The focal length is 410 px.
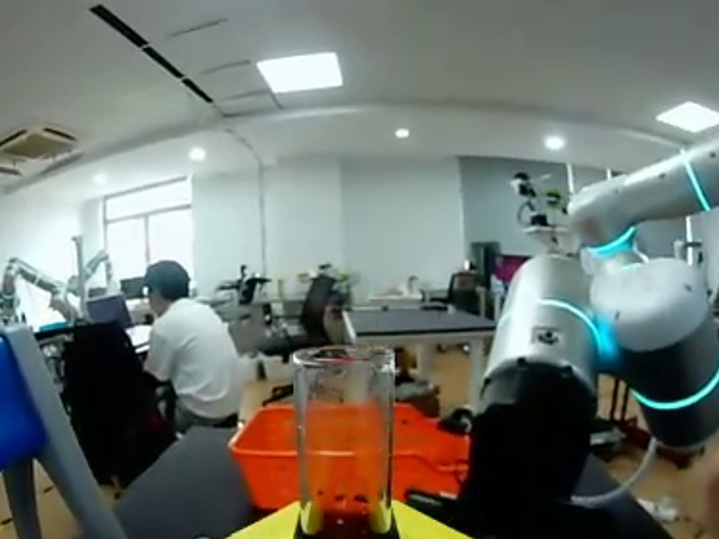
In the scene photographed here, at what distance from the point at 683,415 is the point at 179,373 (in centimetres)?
168.8

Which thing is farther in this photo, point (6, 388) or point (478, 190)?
point (478, 190)

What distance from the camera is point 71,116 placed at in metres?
2.749

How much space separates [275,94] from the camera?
11.147 feet

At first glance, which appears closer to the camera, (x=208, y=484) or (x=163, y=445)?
(x=208, y=484)

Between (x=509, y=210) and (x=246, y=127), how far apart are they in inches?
135.41

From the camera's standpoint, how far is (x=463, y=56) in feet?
9.137

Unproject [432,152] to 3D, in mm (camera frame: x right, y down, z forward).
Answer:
(939, -1551, 5126)

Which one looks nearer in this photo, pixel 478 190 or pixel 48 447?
pixel 48 447

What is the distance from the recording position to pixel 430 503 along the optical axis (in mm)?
214

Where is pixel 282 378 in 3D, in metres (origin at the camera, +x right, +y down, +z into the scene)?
(-0.704, 0.991, 3.589)

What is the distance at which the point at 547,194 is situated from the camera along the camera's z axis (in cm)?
223.0

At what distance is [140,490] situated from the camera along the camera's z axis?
1.454 ft

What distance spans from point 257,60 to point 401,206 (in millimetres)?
2868

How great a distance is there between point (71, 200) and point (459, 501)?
629.4 centimetres

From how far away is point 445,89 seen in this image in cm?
341.6

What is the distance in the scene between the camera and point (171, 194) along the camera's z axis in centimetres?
520.3
